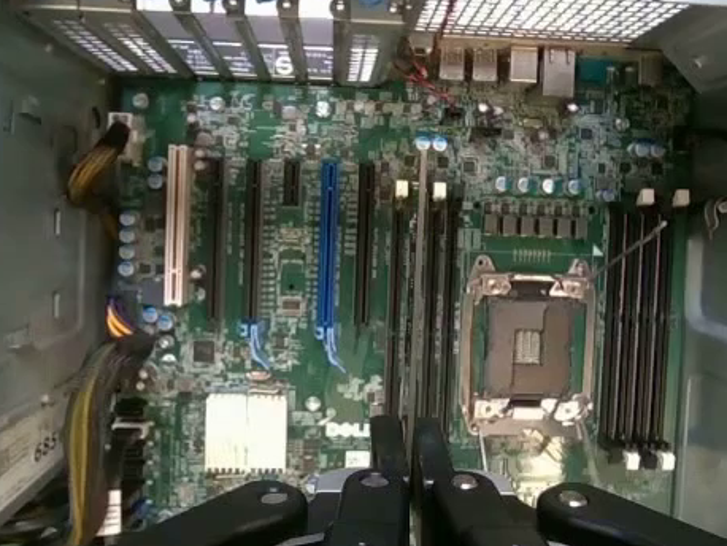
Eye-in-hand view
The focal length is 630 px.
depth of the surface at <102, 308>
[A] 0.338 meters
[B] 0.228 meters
[A] 0.338 meters
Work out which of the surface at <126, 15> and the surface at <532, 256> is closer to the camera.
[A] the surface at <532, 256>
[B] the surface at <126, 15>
[B] the surface at <126, 15>
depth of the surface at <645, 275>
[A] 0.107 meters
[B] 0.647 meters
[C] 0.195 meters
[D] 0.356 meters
[D] 0.356 meters
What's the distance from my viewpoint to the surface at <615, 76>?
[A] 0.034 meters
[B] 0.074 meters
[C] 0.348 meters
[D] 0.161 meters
[C] 0.348 meters
